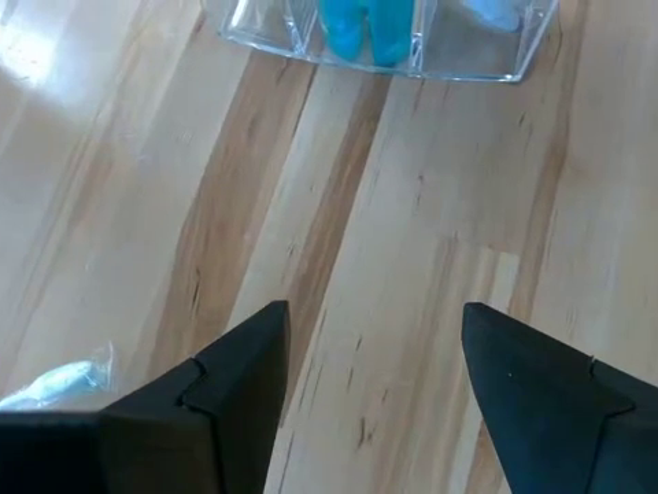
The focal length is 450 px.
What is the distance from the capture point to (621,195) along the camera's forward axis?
21.9cm

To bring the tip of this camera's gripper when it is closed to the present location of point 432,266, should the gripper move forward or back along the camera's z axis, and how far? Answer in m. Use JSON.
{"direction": "forward", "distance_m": 0.114}

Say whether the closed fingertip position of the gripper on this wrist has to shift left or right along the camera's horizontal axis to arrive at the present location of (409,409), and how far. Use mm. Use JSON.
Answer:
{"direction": "right", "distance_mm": 27}

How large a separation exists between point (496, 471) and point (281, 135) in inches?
7.96

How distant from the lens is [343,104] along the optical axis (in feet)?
0.831

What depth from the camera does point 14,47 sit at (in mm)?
299

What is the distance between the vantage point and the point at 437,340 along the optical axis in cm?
21.4

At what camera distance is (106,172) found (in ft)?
0.866

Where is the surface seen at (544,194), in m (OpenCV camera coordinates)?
(0.110, -0.027, 0.225)

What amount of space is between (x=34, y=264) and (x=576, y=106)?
0.314 meters

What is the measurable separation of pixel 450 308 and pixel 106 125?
0.229 metres

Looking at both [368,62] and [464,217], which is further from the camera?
[368,62]

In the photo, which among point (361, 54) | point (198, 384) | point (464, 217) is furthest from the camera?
point (361, 54)

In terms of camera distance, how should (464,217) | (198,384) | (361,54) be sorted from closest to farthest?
(198,384)
(464,217)
(361,54)

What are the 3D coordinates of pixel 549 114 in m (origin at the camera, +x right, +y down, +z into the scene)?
(0.118, -0.071, 0.235)

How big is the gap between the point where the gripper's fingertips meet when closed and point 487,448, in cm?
13.0

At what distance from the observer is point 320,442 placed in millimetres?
210

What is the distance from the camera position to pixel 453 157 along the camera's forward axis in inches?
9.31

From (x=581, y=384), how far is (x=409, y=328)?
15.5cm

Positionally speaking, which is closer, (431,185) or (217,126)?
(431,185)

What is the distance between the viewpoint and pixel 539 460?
0.072m

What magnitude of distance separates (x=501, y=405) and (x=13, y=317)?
10.50 inches

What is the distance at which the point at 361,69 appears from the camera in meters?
0.257

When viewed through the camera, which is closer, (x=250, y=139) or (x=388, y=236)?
(x=388, y=236)

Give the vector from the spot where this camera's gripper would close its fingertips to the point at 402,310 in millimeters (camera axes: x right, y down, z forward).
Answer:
(25, 12, 111)

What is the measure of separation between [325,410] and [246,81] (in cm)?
19.2

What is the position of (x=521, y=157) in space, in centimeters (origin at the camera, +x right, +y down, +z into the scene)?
(10.1, -4.7, 23.1)
